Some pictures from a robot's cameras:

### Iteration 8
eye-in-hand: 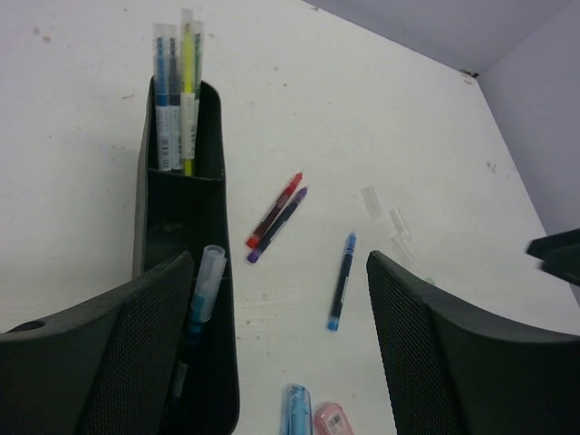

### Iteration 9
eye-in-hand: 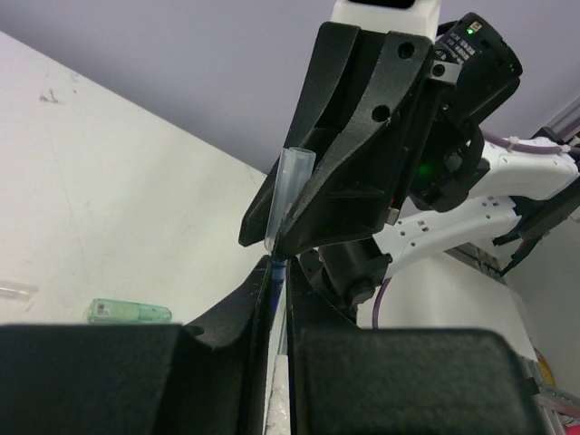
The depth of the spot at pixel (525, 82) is 57.4 centimeters.
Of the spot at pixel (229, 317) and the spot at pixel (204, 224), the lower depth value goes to the spot at pixel (229, 317).

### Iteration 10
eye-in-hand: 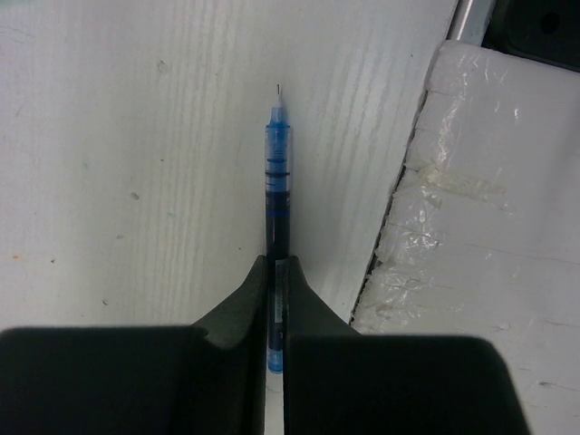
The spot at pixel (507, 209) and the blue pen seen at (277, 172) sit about 9.3 centimeters from each other.

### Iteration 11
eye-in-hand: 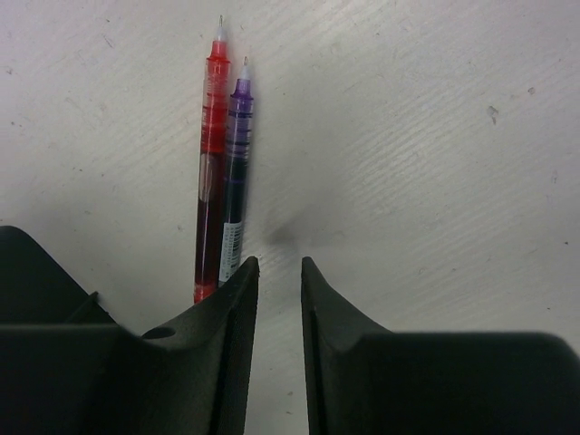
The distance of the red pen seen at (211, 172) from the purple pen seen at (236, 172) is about 1.1 centimeters.

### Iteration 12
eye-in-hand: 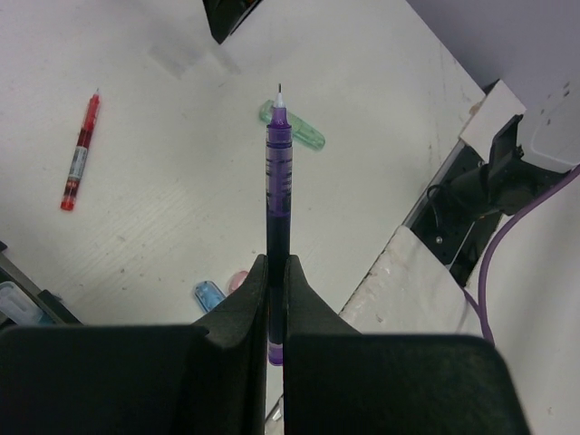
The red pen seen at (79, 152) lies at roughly 31.7 centimeters from the camera.
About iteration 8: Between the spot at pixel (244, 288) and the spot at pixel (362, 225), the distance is 17.6 centimeters.
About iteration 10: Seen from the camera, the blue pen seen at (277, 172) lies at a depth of 13.2 centimeters.
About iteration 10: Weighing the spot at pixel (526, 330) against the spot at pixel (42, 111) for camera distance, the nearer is the spot at pixel (42, 111).
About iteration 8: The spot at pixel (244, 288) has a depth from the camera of 31.9 centimeters.
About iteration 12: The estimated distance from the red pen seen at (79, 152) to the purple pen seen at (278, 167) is 27.2 centimeters.
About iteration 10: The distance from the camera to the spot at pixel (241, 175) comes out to 13.9 centimeters.
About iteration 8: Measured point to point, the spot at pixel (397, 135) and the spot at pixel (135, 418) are 52.7 centimeters apart.
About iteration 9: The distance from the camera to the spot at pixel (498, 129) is 62.6 centimeters.
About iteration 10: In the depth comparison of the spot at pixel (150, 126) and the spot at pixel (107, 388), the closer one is the spot at pixel (107, 388).
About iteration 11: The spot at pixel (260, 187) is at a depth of 15.2 centimeters.
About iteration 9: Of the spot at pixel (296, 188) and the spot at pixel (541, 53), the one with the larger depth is the spot at pixel (541, 53).
